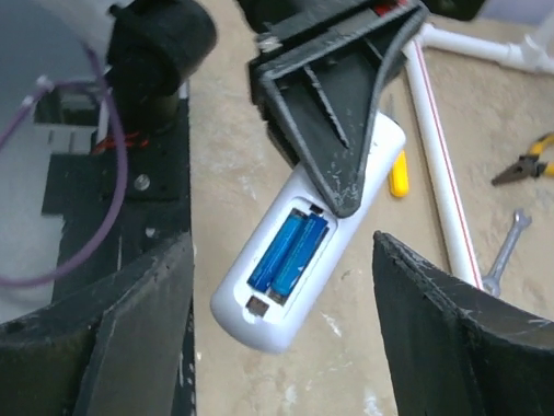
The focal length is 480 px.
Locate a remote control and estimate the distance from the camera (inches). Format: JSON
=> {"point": [238, 301], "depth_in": 9.0}
